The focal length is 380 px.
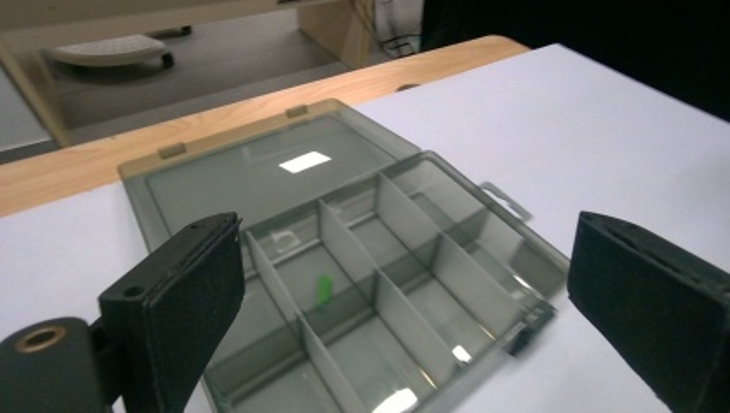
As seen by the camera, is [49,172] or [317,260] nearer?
[317,260]

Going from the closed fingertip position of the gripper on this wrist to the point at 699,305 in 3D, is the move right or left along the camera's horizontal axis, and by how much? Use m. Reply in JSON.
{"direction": "right", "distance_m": 0.045}

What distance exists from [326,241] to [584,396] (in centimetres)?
17.6

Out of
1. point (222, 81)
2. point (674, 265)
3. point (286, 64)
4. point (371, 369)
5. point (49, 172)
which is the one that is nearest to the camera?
point (674, 265)

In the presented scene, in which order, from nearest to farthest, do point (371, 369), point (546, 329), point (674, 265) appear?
point (674, 265), point (371, 369), point (546, 329)

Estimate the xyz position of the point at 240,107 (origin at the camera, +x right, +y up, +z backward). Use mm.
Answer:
(-138, 109, -411)

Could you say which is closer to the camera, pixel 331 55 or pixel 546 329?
pixel 546 329

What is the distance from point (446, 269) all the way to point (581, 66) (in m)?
0.416

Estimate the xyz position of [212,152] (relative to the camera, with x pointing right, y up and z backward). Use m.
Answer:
(-0.130, 0.046, -0.316)

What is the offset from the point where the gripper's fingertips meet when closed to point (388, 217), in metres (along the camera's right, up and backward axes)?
(0.007, 0.000, -0.156)

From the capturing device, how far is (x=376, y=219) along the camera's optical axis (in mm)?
281

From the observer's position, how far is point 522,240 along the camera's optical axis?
0.781ft

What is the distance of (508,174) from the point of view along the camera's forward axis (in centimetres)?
33.2

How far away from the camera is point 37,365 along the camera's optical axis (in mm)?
50

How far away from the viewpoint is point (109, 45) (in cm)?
151.3

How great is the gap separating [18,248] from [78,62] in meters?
1.631

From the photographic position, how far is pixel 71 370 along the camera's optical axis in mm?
49

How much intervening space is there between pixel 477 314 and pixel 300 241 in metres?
0.124

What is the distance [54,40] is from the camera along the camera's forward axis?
101.0 cm

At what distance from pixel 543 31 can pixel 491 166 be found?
2.683 feet

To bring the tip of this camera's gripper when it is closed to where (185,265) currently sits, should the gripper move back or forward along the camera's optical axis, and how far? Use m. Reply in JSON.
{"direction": "back", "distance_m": 0.046}

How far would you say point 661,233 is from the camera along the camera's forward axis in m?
0.296

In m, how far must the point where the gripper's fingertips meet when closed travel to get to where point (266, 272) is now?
0.125

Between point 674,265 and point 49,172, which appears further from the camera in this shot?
point 49,172

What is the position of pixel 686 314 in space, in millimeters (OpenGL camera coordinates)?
(54, -18, -63)

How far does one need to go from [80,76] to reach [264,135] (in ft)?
5.651

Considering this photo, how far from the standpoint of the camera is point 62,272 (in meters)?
0.236
